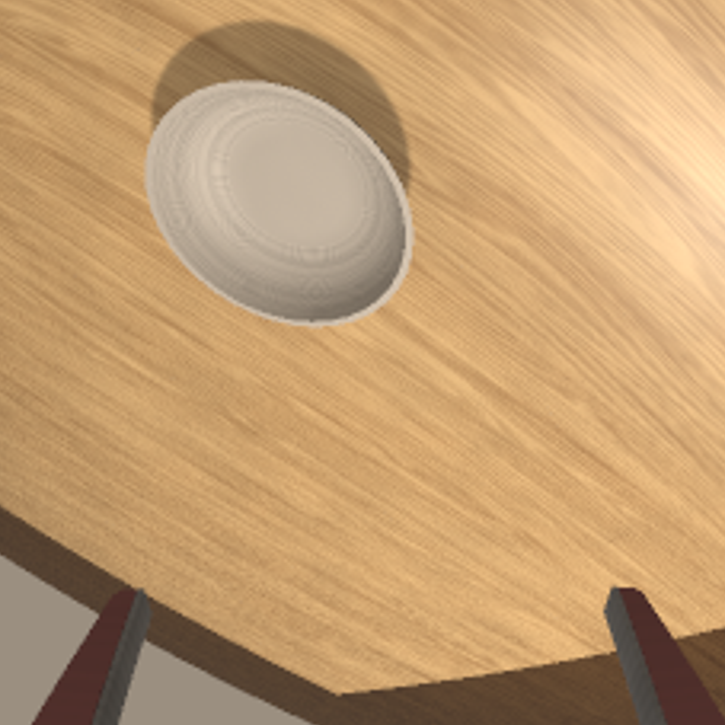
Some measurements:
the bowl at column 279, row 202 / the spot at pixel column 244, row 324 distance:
91 mm
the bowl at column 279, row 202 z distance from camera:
278 mm
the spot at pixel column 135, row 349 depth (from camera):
403 mm
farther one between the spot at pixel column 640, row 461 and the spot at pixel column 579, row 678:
the spot at pixel column 579, row 678
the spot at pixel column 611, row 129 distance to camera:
208 mm
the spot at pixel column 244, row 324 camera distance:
350 mm
